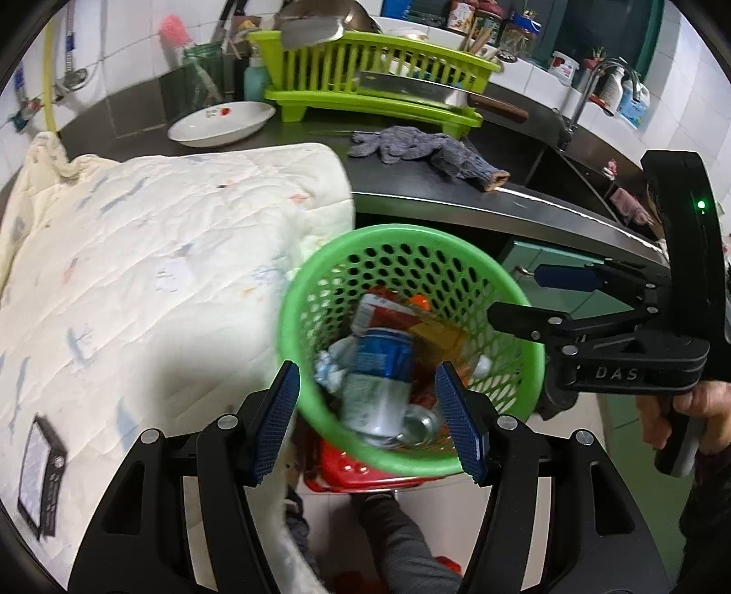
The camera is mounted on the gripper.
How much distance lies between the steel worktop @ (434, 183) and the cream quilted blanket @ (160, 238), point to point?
333 millimeters
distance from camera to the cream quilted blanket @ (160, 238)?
217 millimeters
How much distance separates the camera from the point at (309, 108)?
458 millimeters
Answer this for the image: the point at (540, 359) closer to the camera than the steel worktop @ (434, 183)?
yes
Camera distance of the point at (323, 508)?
678 millimeters
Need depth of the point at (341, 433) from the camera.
190 millimeters
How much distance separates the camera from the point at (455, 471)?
181 millimeters
